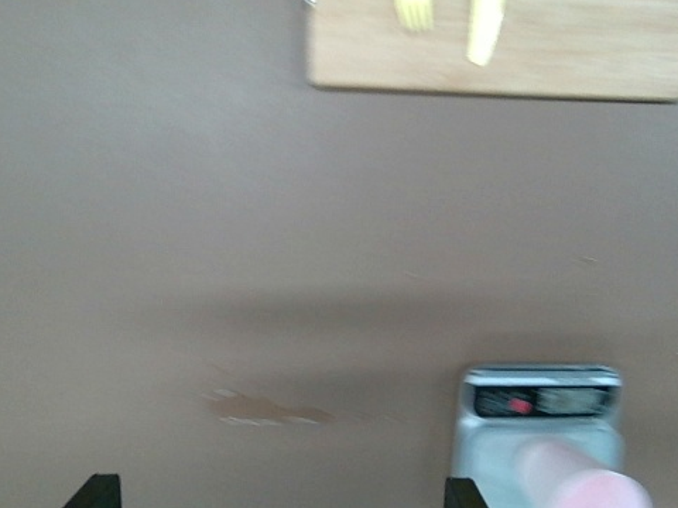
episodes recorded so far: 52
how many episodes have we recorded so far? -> We've recorded 52 episodes so far.
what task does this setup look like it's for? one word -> Weighing
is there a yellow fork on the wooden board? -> Yes, a yellow fork is on the board at the top of the view.
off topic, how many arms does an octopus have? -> Eight arms
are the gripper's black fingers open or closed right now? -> Open, spread wide apart
Depth reading at pixel (134, 216)? -> Approximately 0.46 m.
